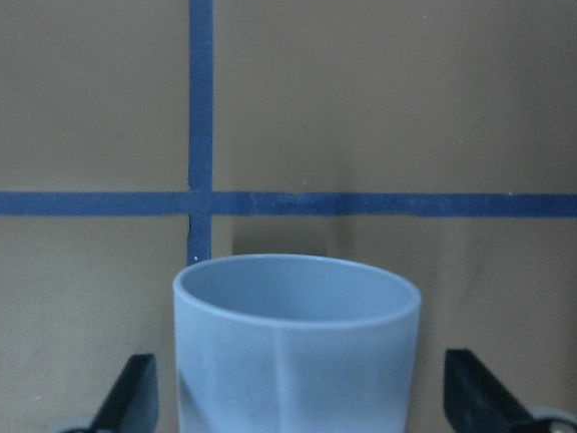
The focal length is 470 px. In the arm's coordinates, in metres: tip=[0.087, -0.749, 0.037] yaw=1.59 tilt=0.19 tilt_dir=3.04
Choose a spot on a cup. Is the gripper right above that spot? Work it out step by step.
Cup: at (297, 343)
Going straight down, the gripper lands at: (297, 361)
Error right in the picture ≈ -0.003 m
Error up in the picture ≈ 0.016 m
Picture right, in the arm's axes = (cos(yaw), sin(yaw)) = (cos(1.59), sin(1.59)) = (-0.019, 1.000)
Picture up, in the arm's axes = (-sin(yaw), cos(yaw)) = (-1.000, -0.019)
Move = error right × picture right + error up × picture up = -0.003 × (-0.019, 1.000) + 0.016 × (-1.000, -0.019) = (-0.016, -0.003) m
Goal = tip + move = (0.087, -0.749) + (-0.016, -0.003) = (0.071, -0.752) m
Distance to move = √((-0.016)² + (-0.003)²) = 0.016 m
Lined up (within 0.02 m)? 0.016 < 0.02, so yes
